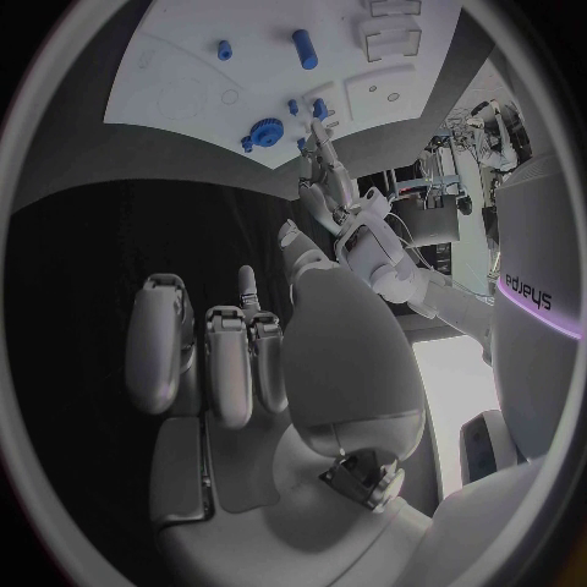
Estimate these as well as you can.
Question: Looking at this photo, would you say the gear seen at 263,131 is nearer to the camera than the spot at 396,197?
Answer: Yep.

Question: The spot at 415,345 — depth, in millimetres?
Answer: Approximately 1924 millimetres.

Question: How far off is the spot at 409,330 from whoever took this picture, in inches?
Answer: Approximately 86.5 inches.

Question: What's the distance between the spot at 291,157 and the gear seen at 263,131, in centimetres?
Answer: Approximately 16.1 centimetres.

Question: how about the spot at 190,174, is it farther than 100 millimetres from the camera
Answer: Yep.

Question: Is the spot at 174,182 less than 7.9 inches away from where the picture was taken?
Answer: Nope.

